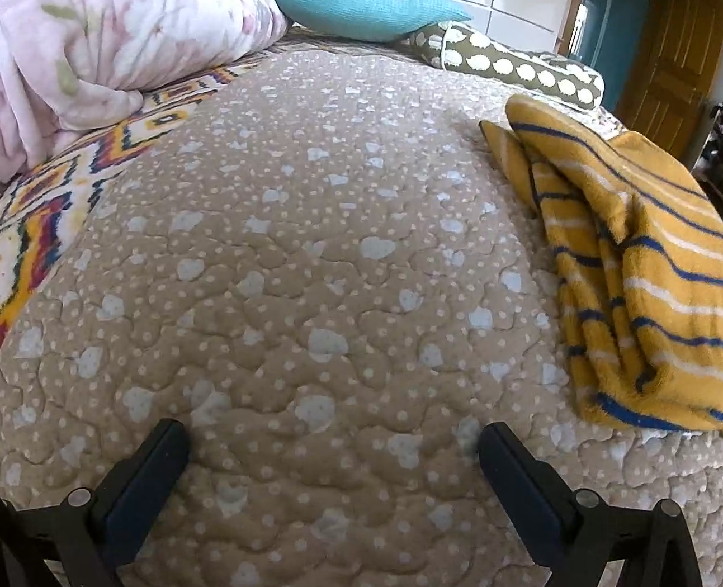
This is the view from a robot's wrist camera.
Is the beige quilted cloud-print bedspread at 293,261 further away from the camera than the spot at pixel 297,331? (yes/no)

yes

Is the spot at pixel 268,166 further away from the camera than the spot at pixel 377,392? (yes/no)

yes

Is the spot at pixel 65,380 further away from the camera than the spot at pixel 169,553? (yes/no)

yes

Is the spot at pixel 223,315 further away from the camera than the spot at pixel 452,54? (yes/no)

no

